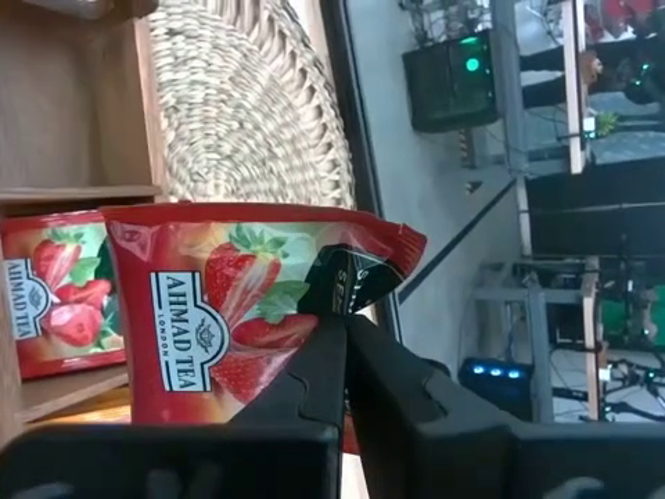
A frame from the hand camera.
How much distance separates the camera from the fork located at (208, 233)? Not in the image.
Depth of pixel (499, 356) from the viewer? 3.59 m.
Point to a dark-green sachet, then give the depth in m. Can't see any dark-green sachet.
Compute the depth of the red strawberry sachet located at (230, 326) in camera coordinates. 0.10 m.
